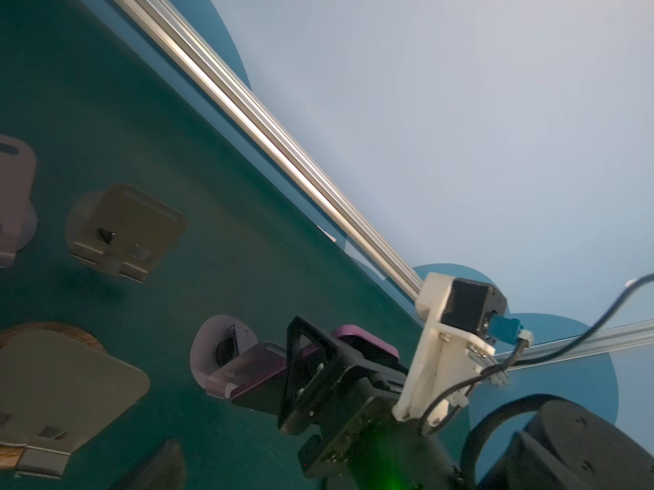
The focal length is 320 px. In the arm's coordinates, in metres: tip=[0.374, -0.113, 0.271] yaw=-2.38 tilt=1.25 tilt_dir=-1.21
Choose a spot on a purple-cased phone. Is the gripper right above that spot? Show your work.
Purple-cased phone: pixel (258, 369)
Going straight down, the gripper lands at: (68, 484)
Gap right in the image ≈ 0.078 m
Gap up in the image ≈ 0.075 m
Image right, in the arm's axes = (cos(yaw), sin(yaw)) = (cos(-2.38), sin(-2.38)) = (-0.724, -0.690)
Image up, in the arm's axes = (-sin(yaw), cos(yaw)) = (0.690, -0.724)
Move = gap right × image right + gap up × image up = 0.078 × (-0.724, -0.690) + 0.075 × (0.690, -0.724) = (-0.005, -0.108) m
Goal = tip + move = (0.374, -0.113) + (-0.005, -0.108) = (0.369, -0.221) m
Distance to move = √((-0.005)² + (-0.108)²) = 0.108 m
Lined up (within 0.02 m)? 0.108 ≥ 0.02, so no
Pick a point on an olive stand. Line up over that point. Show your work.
Olive stand: pixel (126, 230)
Going straight down, the gripper lands at: (68, 484)
Gap right in the image ≈ -0.041 m, ignoring height (the point only appears right of the landing spot because of the viewpoint)
Gap up in the image ≈ 0.157 m
Image right, in the arm's axes = (cos(yaw), sin(yaw)) = (cos(-2.38), sin(-2.38)) = (-0.724, -0.690)
Image up, in the arm's axes = (-sin(yaw), cos(yaw)) = (0.690, -0.724)
Move = gap right × image right + gap up × image up = -0.041 × (-0.724, -0.690) + 0.157 × (0.690, -0.724) = (0.138, -0.085) m
Goal = tip + move = (0.374, -0.113) + (0.138, -0.085) = (0.512, -0.198) m
Distance to move = √(0.138² + (-0.085)²) = 0.162 m
Lined up to begin with (within 0.02 m)? 0.162 ≥ 0.02, so no
